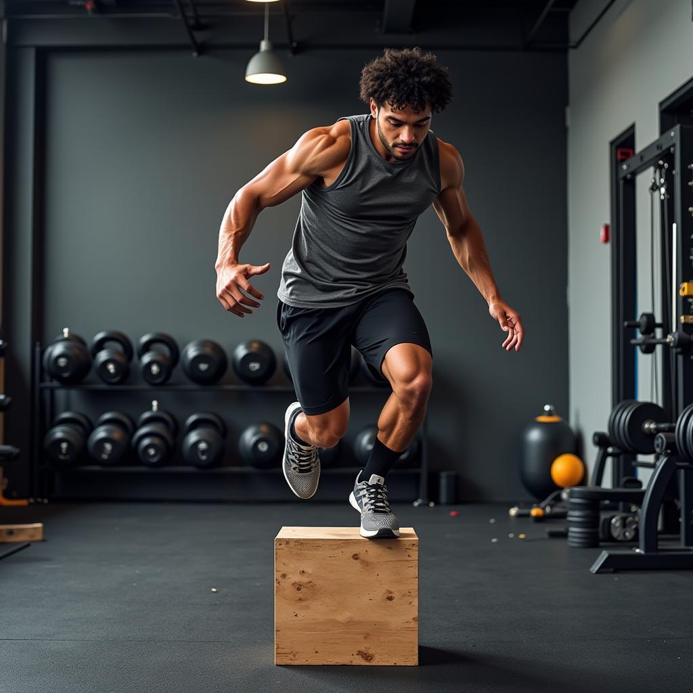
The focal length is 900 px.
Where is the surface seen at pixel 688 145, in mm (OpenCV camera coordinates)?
(1513, -890, 3986)

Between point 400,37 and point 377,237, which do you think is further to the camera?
point 400,37

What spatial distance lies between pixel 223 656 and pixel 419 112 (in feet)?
5.24

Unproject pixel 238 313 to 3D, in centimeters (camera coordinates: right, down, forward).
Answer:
(-27, -8, 224)

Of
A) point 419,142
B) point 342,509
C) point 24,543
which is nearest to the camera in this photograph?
point 419,142

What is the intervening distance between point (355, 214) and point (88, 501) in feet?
14.3

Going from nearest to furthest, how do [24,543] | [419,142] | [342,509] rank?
[419,142] → [24,543] → [342,509]

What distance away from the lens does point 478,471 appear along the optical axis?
6418mm

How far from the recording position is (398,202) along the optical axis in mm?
2516

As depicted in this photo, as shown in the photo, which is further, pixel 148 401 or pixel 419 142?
pixel 148 401

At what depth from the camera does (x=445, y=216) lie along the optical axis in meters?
2.74

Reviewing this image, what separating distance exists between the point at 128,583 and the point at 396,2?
4.15 metres

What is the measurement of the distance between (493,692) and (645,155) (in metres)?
3.03

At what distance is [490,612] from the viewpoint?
3.10m

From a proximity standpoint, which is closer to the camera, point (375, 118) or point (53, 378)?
point (375, 118)

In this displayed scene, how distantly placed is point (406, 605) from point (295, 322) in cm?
86

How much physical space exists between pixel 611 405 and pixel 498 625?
115 inches

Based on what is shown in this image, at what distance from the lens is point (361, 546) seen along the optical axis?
2.48m

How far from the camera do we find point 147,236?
21.4 feet

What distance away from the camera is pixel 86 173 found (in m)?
6.54

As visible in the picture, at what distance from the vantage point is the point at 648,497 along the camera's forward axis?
12.9 ft

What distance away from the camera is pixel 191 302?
647 centimetres

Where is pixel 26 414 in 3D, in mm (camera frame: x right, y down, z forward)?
(-2264, 480, 6367)
